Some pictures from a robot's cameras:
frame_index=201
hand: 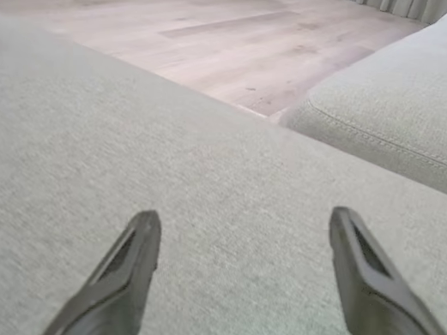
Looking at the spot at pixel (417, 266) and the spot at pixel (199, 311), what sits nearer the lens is the spot at pixel (199, 311).
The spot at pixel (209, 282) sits 16 centimeters from the camera.
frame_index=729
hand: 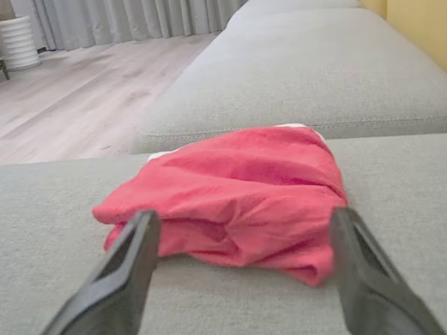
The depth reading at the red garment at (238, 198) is 25 centimeters.
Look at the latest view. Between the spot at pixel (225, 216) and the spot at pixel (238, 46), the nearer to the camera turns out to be the spot at pixel (225, 216).
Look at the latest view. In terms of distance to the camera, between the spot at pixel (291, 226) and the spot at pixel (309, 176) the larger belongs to the spot at pixel (309, 176).
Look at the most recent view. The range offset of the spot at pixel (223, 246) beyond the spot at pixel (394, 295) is 18 centimeters.
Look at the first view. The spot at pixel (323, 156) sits 30 centimeters from the camera.
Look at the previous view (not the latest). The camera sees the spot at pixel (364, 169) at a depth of 29 centimeters.
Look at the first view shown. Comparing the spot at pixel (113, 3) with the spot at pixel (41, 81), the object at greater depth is the spot at pixel (113, 3).
